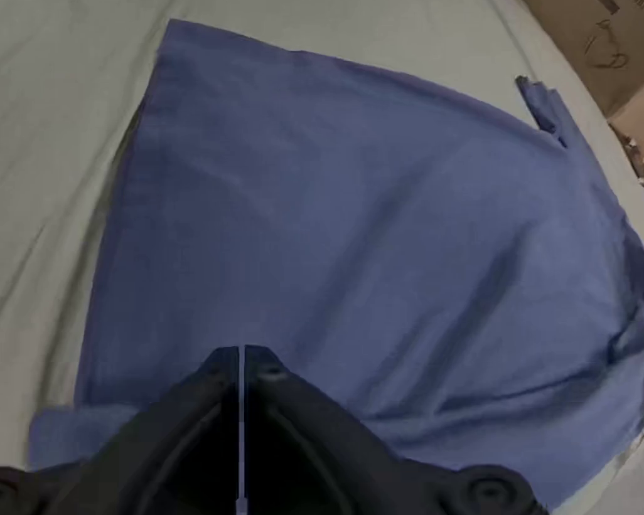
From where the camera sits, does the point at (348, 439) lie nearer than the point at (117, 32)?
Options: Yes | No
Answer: Yes
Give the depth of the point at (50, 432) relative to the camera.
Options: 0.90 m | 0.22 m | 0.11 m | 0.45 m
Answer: 0.11 m
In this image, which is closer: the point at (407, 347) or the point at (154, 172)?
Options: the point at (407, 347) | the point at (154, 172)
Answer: the point at (154, 172)
